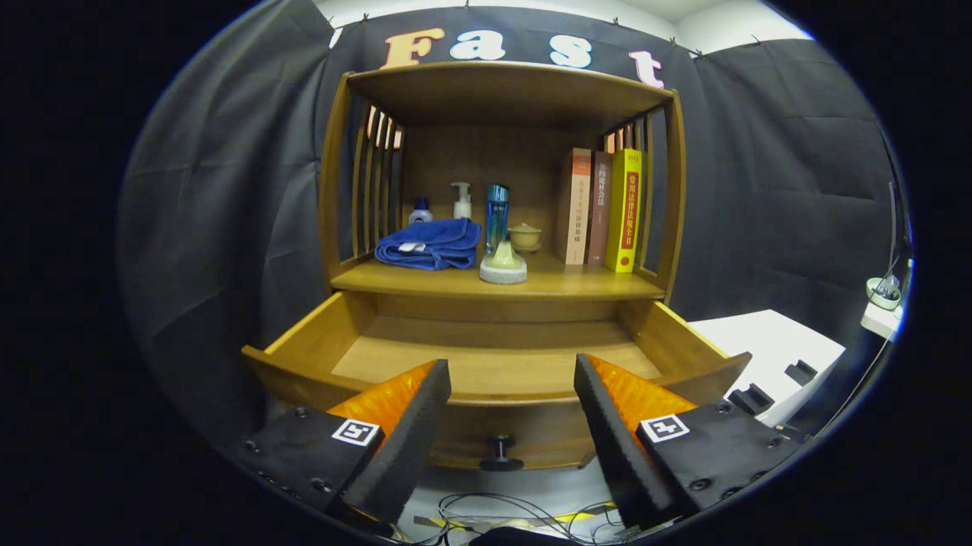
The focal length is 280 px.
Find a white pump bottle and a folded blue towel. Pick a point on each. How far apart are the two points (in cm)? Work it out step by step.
White pump bottle: at (462, 200), depth: about 67.1 cm
Folded blue towel: at (430, 244), depth: about 48.9 cm
Difference in the image plane: about 13.6 cm
Depth difference = 67.1 - 48.9 = 18.2 cm
Distance = sqrt(difference in the image plane^2 + depth difference^2) = sqrt(13.6^2 + 18.2^2) = 22.7 cm
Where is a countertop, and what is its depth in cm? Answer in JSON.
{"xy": [568, 284], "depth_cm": 42.7}
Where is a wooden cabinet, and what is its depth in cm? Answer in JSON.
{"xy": [673, 193], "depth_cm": 37.9}
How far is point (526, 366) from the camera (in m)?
0.390
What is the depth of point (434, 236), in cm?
50.6
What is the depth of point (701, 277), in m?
1.010
